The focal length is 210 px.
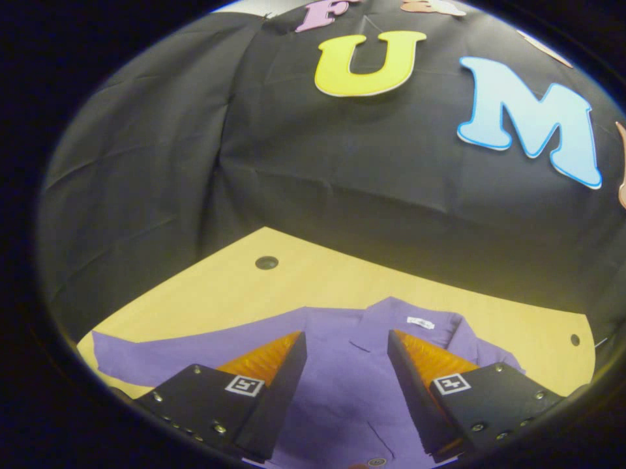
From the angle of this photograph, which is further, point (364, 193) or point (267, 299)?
point (364, 193)

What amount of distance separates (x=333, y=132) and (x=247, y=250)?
392 mm

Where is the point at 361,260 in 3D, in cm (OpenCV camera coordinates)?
(11.8, 7.2, 50.0)

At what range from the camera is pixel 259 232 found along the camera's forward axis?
61.8cm

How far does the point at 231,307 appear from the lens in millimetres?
336

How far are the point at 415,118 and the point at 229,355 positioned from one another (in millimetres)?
577

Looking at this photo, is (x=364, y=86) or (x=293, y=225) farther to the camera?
(x=293, y=225)

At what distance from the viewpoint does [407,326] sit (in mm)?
287

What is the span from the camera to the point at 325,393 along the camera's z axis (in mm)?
188

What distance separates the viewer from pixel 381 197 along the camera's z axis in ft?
1.422

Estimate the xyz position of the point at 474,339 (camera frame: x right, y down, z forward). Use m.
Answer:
(0.254, 0.197, 0.224)

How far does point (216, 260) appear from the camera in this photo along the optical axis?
1.550 ft

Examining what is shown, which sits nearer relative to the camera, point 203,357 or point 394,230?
point 203,357

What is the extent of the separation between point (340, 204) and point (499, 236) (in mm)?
377

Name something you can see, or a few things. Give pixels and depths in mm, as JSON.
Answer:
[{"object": "purple collared shirt", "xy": [348, 365], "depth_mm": 230}, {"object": "light wooden table", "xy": [296, 286], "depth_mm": 403}]

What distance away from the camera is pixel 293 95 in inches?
18.39

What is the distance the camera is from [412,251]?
1.418ft

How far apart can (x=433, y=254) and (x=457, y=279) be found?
3.74 inches
